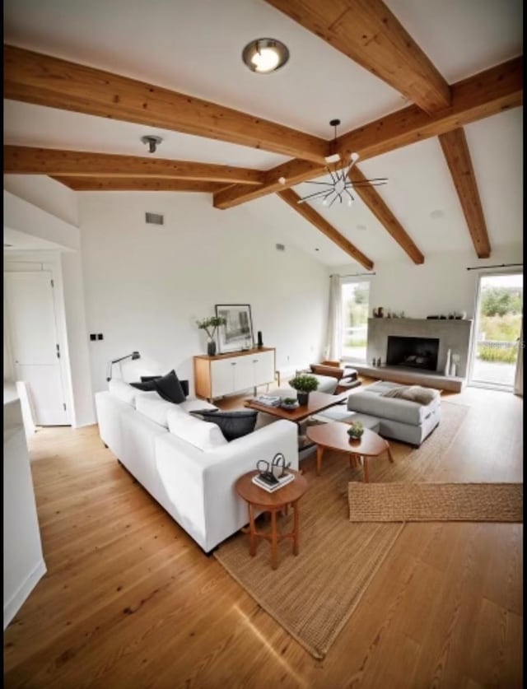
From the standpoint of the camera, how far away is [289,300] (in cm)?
714

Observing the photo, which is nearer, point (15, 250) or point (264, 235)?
point (15, 250)

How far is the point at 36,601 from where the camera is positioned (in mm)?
1917

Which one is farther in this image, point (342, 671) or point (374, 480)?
point (374, 480)

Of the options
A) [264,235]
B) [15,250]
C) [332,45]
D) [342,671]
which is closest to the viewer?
[342,671]

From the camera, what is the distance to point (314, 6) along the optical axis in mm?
1563

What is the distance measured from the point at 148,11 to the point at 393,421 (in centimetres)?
397

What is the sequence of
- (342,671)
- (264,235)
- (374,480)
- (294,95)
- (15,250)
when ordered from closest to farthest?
(342,671), (294,95), (374,480), (15,250), (264,235)

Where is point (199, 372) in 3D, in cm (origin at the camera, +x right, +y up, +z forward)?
(-107, -47, 542)

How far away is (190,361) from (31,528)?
11.7 ft

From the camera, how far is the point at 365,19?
1711 mm

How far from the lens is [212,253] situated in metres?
5.61

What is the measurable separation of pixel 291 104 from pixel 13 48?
1.90 meters

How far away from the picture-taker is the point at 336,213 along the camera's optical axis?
18.6 ft

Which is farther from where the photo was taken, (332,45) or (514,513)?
(514,513)

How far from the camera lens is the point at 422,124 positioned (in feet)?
9.83

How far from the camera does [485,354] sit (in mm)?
6125

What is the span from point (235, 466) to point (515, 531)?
2171mm

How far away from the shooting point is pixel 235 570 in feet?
6.88

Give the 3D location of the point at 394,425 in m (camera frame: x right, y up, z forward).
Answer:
(1.54, -0.95, 3.79)

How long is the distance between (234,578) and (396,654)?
3.13ft

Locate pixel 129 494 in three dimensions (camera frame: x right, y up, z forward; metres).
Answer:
(-1.20, -1.35, 2.91)

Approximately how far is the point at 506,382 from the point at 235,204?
5812mm
